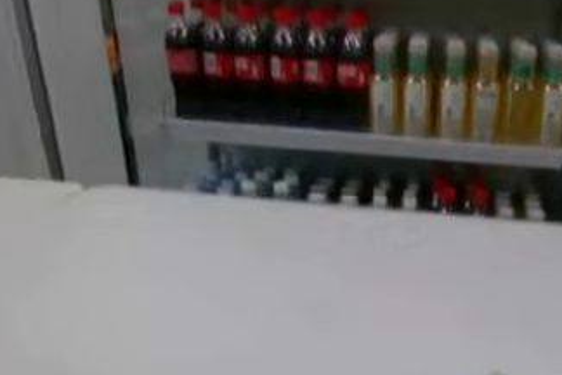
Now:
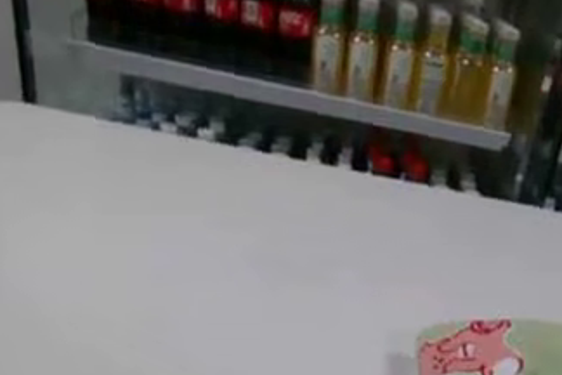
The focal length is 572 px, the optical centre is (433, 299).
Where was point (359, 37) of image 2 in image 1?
[412, 79]
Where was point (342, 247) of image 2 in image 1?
[377, 285]
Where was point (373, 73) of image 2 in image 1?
[428, 111]
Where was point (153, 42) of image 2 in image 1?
[230, 111]
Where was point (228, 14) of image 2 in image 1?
[291, 77]
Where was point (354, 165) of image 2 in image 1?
[419, 199]
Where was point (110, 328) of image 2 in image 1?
out of view
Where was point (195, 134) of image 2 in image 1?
[270, 188]
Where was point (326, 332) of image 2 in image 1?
[356, 365]
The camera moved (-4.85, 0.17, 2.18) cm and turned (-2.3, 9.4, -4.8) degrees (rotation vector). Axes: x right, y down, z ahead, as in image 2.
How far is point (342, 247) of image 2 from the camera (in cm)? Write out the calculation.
Same point in image 1: (377, 285)
Lens distortion: small
With the camera's turn undone = (377, 285) rotated by (2.3, -9.4, 4.8) degrees = (282, 252)
Parallax in x = 282 - 342 = -60 px
Pixels from centre = 282 - 433 = -151 px
Depth = (focal length × move right - pixels from centre × move ahead) / parallax = (572 × (-4.85) - (-151) × 2.18) / (-60) = (-2774.2 - (-329.18)) / (-60) = -2445.02 / (-60) = 40.8 cm
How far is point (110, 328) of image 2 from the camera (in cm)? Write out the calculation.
Same point in image 1: out of view, so can't triangulate
Estimated depth ≈ 28.4 cm
